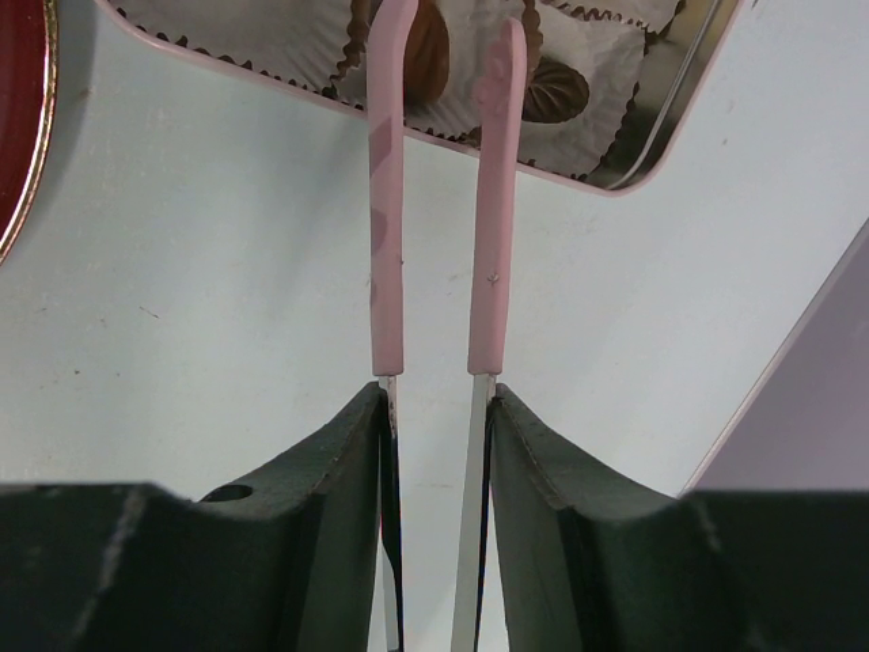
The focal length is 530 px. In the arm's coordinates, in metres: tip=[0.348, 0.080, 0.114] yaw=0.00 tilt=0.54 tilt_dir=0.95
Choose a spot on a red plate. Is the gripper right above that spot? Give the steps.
Red plate: pixel (29, 112)
Spot straight below the gripper: (364, 274)
Gap right in the image ≈ -0.101 m
Gap up in the image ≈ 0.071 m
Image right, in the arm's axes = (cos(yaw), sin(yaw)) = (cos(0.00), sin(0.00)) = (1.000, 0.000)
Image up, in the arm's axes = (-sin(yaw), cos(yaw)) = (0.000, 1.000)
Move = gap right × image right + gap up × image up = -0.101 × (1.000, 0.000) + 0.071 × (0.000, 1.000) = (-0.101, 0.071) m
Target = tip + move = (0.348, 0.080) + (-0.101, 0.071) = (0.247, 0.151) m
Length of the move = √((-0.101)² + 0.071²) = 0.123 m
Lined up (within 0.02 m)? 0.123 ≥ 0.02, so no
